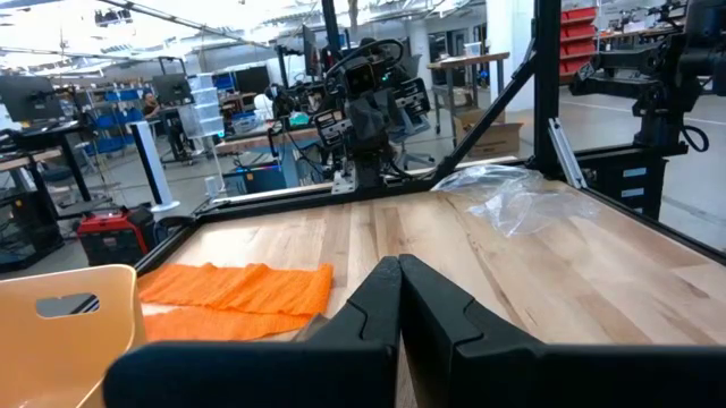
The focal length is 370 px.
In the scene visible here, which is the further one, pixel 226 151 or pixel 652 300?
pixel 226 151

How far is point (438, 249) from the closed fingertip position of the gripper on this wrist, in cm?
41.7

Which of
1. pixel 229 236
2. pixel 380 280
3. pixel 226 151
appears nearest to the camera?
pixel 380 280

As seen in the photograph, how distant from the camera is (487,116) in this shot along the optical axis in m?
0.721

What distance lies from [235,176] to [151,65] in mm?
3094

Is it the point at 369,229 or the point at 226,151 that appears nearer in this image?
the point at 369,229

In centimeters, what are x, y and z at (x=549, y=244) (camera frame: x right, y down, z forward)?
(24.2, 4.9, 48.0)

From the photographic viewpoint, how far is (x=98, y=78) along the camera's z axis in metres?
4.366

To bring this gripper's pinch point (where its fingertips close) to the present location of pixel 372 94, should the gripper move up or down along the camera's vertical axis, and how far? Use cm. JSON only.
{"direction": "up", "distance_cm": 19.6}

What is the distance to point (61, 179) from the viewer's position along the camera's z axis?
4050mm

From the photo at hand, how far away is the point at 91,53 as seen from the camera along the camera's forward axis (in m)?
4.222

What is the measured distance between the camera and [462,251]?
501mm

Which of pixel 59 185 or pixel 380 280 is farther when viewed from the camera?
pixel 59 185

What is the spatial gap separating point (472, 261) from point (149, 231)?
2.739m

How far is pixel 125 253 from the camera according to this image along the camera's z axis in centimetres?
260.7

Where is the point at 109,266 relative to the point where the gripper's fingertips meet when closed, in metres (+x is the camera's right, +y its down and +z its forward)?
(-0.233, 0.033, 0.207)

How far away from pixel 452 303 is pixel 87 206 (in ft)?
15.907

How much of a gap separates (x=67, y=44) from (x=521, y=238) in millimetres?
5404

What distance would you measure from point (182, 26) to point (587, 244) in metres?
5.272

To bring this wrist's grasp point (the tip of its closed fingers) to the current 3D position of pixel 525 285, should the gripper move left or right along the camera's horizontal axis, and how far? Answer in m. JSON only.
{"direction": "right", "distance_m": 0.168}

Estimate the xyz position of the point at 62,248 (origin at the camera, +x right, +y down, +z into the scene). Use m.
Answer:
(-2.745, 0.381, 3.299)

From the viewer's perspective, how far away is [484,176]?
72.4 cm

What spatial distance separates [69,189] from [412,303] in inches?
210.61

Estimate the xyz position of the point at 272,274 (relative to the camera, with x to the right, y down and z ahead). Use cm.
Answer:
(-13.0, 9.6, 51.6)

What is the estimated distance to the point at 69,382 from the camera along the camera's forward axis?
1.100 ft

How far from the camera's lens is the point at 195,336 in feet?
1.349

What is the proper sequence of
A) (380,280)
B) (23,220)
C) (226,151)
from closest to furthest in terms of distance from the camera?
(380,280), (226,151), (23,220)
